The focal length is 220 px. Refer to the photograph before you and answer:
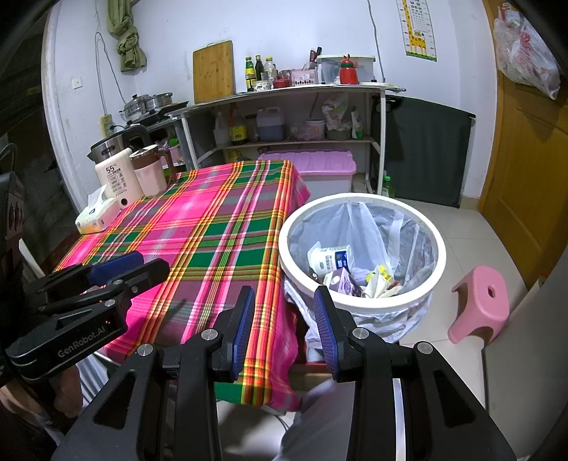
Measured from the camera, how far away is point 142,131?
48.7 centimetres

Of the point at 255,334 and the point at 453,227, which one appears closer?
the point at 255,334

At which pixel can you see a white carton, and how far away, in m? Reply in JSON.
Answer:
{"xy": [329, 260], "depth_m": 0.331}

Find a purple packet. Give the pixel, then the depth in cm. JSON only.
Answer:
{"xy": [342, 281], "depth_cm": 30.3}

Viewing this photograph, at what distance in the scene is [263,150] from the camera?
1341 millimetres

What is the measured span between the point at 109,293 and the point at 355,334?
13.0cm

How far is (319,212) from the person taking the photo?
0.38 metres

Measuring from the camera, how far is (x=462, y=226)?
3.314 feet

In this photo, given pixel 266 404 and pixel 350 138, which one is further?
pixel 350 138

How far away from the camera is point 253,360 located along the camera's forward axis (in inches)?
7.12

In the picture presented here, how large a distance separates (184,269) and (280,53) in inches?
55.00

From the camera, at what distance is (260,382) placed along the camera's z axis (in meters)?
0.17

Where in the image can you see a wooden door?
(525, 149)

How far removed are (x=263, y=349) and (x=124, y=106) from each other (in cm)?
182.4

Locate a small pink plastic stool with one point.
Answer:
[479, 304]

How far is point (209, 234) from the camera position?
350 mm

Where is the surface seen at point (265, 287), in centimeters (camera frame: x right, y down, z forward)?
(-1.9, 5.7, 25.0)

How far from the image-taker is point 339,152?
1155mm

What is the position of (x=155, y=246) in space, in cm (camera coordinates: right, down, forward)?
(-22.6, 1.4, 34.4)

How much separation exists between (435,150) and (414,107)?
11.60 inches

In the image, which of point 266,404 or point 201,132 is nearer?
point 266,404
